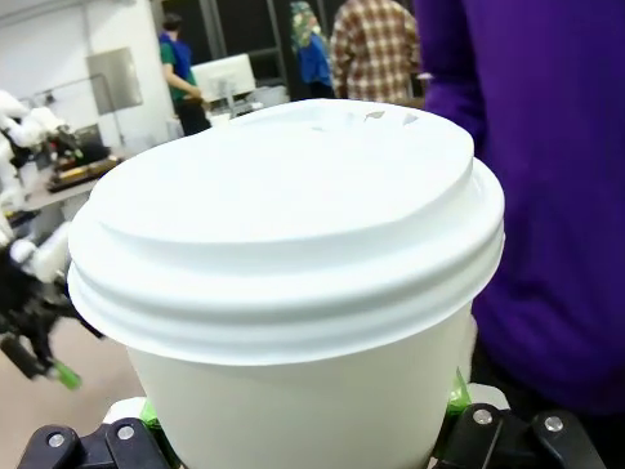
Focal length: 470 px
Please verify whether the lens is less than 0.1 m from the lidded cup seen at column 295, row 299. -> yep
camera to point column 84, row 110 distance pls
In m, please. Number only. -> 5.478
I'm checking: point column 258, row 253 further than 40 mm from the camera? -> yep
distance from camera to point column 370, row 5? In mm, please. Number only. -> 2288
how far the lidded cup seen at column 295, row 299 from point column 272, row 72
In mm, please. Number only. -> 6597
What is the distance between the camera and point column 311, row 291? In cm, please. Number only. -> 6.1
